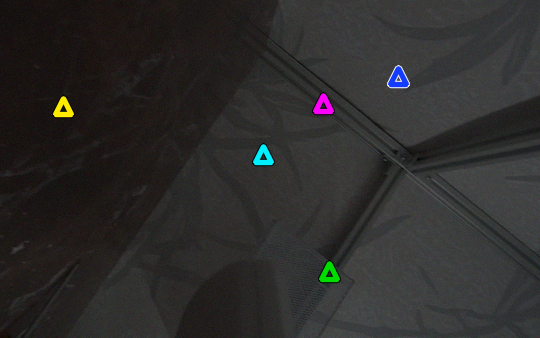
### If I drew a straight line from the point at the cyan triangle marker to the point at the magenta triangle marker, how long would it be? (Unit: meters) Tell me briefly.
Close to 0.157 m.

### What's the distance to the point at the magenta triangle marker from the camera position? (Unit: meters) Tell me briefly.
Roughly 0.752 m from the viewpoint.

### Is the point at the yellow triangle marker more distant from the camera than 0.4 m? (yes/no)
No

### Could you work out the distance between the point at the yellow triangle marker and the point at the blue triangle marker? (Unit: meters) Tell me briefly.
I get 0.532 m.

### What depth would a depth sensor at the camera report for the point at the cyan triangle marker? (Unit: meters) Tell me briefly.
Its depth is about 0.753 m.

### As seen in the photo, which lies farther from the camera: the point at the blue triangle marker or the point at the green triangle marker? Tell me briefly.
The more distant is the point at the green triangle marker.

